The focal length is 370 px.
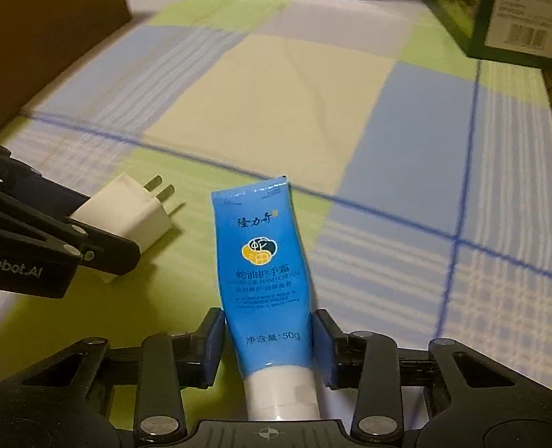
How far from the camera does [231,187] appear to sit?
222 mm

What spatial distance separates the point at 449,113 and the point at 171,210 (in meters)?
0.212

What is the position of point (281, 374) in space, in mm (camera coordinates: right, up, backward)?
(2, -52, -123)

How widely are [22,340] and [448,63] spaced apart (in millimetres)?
392

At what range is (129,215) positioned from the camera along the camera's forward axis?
18.2cm

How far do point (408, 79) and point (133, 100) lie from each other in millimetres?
230

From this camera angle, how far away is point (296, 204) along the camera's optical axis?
8.36 inches

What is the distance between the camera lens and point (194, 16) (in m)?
0.374

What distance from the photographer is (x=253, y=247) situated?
0.529 ft

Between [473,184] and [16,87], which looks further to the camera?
[16,87]

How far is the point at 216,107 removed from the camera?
0.270 metres

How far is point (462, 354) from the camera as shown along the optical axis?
0.261 feet

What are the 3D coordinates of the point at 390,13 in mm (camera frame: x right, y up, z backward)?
(130, 237, -359)

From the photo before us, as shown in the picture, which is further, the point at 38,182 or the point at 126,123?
the point at 126,123

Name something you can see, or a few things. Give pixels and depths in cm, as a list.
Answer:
- charger (130, 212): 18.3 cm
- tube (259, 253): 15.8 cm
- brown box (10, 49): 26.1 cm

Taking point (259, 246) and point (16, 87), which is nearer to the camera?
point (259, 246)

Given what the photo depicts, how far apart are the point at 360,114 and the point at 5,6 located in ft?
1.098

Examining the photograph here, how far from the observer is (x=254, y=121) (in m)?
0.257
